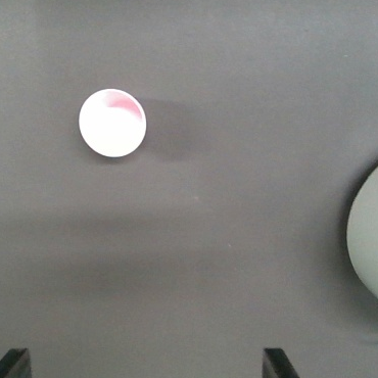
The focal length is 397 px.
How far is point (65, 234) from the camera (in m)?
0.590
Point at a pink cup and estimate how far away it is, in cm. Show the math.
Location: (111, 123)
Edges: (112, 89), (112, 157)
Size in pixels = 157 - 89 = 68 px
Real size ≈ 8.5 cm
Distance = focal length × real size / size in pixels = 397 × 8.5 / 68 = 49.6 cm
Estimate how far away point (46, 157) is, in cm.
55.7
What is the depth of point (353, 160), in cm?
52.8
